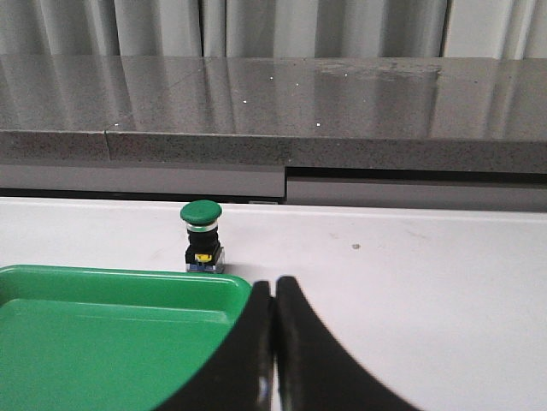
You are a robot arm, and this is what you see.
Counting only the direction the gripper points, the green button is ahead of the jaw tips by 0.259 m.
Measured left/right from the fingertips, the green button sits 0.068 m to the left.
